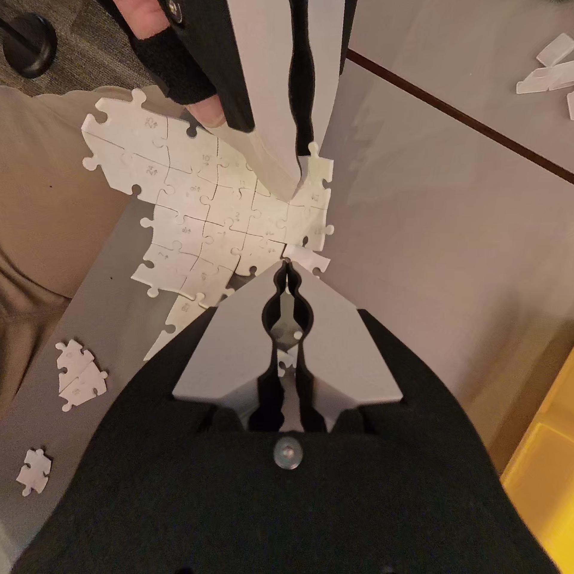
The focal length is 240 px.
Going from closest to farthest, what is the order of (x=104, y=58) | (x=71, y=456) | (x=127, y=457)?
(x=127, y=457) < (x=71, y=456) < (x=104, y=58)

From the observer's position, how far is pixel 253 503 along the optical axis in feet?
0.140

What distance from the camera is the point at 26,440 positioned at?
200 millimetres

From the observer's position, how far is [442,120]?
14.6 cm

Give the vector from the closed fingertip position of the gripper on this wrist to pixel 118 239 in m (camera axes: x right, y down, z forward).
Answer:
(-0.129, -0.021, 0.031)

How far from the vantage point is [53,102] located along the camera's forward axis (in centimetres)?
23.7

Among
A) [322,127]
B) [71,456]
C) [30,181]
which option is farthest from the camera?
[30,181]

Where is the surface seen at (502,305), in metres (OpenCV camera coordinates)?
(0.128, 0.011, 0.142)

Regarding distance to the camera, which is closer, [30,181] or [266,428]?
[266,428]

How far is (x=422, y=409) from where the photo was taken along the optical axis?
6.2 centimetres

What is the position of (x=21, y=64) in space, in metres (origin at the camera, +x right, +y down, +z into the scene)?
(-1.085, -0.909, 0.985)

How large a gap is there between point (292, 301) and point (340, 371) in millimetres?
94

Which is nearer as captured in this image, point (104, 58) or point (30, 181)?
point (30, 181)

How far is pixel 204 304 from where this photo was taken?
6.20 inches

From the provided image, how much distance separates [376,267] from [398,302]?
26 mm

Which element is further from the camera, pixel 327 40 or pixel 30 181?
pixel 30 181

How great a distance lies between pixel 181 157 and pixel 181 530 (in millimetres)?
158

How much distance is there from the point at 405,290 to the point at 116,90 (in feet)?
1.091

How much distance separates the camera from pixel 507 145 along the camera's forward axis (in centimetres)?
15.1

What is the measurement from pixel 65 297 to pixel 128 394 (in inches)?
13.29

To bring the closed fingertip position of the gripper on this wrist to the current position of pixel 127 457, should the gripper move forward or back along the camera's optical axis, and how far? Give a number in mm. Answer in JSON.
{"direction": "back", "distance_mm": 101}

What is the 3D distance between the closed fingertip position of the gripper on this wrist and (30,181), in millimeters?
272

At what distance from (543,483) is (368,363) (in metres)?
0.110

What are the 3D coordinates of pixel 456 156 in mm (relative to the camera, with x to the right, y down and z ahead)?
(102, -79, 145)

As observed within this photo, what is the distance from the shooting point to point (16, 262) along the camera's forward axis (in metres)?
0.252

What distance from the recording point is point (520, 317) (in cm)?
14.1

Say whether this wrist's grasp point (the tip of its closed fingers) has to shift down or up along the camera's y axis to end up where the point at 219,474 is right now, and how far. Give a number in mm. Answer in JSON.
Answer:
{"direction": "down", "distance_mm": 51}
